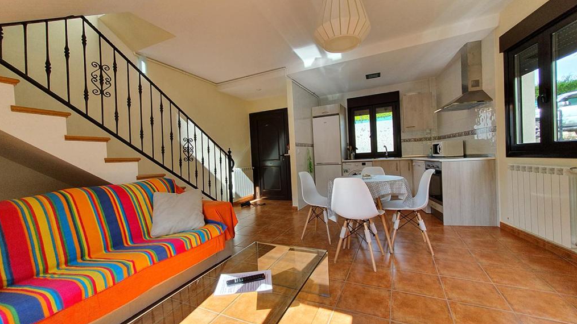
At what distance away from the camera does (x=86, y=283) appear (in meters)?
1.16

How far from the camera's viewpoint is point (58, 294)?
42.1 inches

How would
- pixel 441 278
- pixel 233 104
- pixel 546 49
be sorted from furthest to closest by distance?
pixel 233 104 > pixel 546 49 > pixel 441 278

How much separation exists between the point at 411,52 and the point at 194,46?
3.06 meters

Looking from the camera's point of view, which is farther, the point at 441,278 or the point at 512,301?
the point at 441,278

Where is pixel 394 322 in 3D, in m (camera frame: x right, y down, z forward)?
(0.64, 0.96, 1.30)

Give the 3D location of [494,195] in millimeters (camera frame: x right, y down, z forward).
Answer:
(2676, 432, 2806)

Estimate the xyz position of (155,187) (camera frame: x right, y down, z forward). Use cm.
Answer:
(-132, 26, 215)

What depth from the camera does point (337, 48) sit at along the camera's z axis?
2011mm

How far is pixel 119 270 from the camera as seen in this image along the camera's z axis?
1293mm

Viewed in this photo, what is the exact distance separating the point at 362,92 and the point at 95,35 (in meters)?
4.66

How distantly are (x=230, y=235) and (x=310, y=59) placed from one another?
114 inches

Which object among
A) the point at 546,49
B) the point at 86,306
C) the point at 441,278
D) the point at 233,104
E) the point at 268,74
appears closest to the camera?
the point at 86,306

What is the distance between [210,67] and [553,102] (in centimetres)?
430

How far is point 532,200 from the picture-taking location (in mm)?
2168

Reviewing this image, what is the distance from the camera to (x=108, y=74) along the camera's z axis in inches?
116

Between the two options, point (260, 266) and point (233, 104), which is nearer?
point (260, 266)

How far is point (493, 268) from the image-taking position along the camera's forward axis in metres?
1.85

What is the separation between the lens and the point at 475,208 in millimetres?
2881

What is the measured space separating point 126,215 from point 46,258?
52 centimetres

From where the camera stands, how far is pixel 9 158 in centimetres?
209

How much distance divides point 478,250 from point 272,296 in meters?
2.23

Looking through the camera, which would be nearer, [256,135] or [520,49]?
[520,49]
